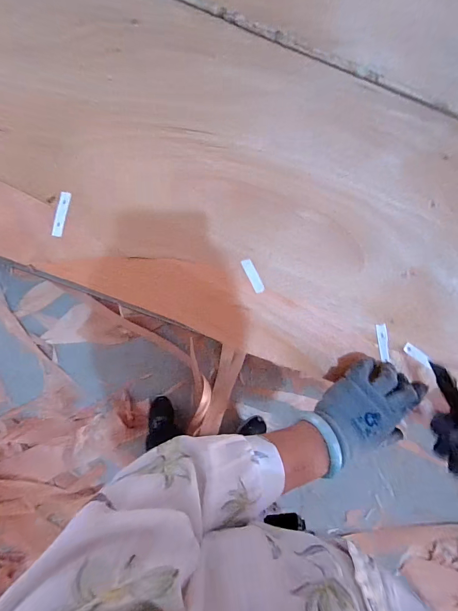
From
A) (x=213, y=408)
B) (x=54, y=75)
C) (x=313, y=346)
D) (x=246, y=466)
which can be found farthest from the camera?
(x=213, y=408)

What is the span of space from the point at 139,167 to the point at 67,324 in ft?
3.025

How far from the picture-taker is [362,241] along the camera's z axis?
1.434 ft

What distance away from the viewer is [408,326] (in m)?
0.427

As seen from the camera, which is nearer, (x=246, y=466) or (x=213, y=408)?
(x=246, y=466)

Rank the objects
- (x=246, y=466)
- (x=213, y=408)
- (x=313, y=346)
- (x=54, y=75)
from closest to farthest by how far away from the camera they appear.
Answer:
(x=246, y=466) → (x=313, y=346) → (x=54, y=75) → (x=213, y=408)

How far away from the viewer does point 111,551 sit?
7.22 inches

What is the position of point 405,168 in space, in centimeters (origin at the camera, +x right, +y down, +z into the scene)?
(24.8, -19.3, 45.4)

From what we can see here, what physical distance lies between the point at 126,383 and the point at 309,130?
1.003 meters

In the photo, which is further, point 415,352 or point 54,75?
point 54,75

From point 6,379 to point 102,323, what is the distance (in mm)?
408

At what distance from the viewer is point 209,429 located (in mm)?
1095

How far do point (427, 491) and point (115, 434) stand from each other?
1.098 m

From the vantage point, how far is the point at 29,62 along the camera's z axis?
0.466 meters

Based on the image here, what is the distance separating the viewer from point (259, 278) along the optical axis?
42.8 cm

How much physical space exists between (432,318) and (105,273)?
435 millimetres

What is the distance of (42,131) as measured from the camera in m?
0.453

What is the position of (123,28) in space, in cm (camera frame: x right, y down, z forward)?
(-15.7, -41.1, 47.9)

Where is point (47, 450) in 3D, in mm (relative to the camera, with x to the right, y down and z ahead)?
(-639, 512, 1139)

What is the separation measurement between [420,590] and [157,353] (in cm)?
125.0

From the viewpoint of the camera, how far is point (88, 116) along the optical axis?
45.8 cm

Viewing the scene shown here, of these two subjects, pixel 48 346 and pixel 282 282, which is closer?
pixel 282 282

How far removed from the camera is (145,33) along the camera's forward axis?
47.6cm
